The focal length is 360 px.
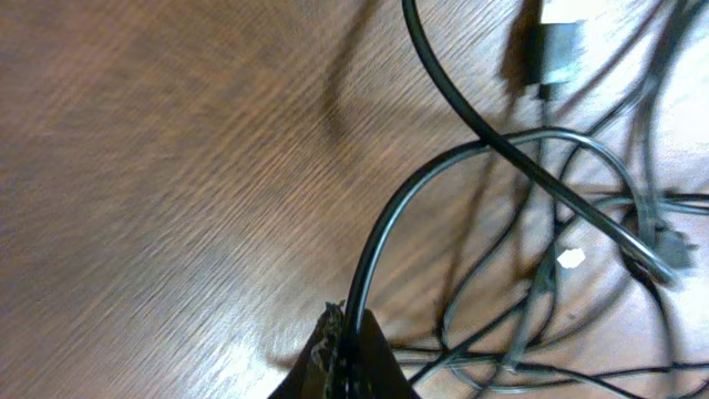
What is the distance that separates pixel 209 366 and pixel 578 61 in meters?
0.166

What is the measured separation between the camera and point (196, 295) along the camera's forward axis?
11.7cm

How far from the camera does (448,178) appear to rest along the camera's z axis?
12.4 cm

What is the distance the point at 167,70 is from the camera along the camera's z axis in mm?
86

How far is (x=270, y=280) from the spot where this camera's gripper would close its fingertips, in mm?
39

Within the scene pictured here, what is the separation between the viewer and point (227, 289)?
0.119 metres

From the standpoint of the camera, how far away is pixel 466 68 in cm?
10.7

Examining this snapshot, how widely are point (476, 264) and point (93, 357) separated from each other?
0.141 m

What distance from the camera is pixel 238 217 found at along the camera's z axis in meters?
0.109

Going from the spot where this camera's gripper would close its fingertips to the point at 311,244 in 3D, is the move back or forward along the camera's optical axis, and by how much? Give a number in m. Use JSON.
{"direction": "forward", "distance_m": 0.025}

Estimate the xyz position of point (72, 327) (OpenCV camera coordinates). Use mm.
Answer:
(-87, 39, 110)

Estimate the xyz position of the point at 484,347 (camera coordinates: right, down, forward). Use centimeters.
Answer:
(6.4, 7.2, 17.6)

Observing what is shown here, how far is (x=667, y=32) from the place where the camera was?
0.122 metres

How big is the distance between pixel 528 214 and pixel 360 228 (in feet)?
0.230

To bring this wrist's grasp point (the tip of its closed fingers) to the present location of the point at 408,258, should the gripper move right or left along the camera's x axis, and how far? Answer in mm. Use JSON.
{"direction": "right", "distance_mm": 21}

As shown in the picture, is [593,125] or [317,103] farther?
[593,125]

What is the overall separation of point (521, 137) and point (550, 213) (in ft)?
0.141

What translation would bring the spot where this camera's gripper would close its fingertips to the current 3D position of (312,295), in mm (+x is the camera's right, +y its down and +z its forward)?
(-14, 1, 35)

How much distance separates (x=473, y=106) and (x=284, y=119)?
59mm

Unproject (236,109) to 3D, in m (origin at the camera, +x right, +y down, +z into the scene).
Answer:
(-0.031, -0.024, 0.095)

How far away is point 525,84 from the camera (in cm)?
11.5

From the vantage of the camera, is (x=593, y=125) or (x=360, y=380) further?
(x=593, y=125)

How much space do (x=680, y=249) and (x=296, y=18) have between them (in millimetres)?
203

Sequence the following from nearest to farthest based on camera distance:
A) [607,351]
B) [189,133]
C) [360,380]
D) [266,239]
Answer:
[360,380] → [189,133] → [266,239] → [607,351]

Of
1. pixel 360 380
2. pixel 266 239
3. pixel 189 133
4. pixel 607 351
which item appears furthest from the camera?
pixel 607 351

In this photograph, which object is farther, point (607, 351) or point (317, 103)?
point (607, 351)

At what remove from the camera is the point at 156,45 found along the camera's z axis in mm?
83
